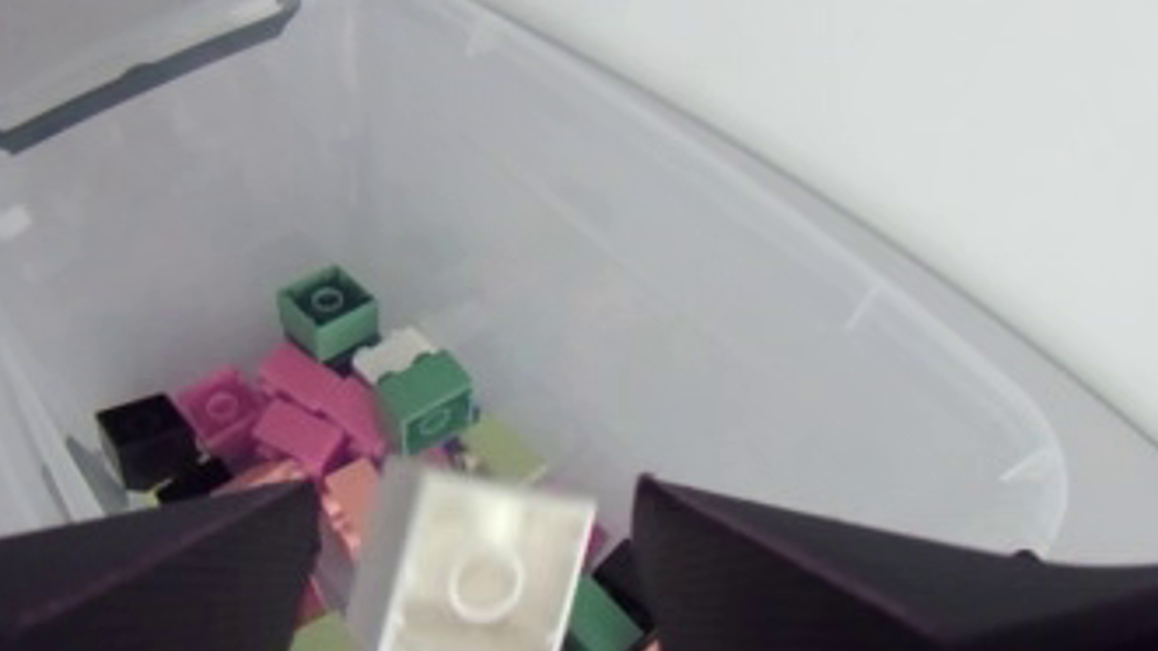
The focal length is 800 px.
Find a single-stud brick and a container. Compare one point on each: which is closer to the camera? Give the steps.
Single-stud brick: at (327, 309), depth ≈ 32.7 cm
Container: at (334, 120), depth ≈ 29.7 cm
Comparison: 29.7 < 32.7
Closer to the camera: container
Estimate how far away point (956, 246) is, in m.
0.433
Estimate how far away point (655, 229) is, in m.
0.218
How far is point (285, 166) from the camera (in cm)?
29.7
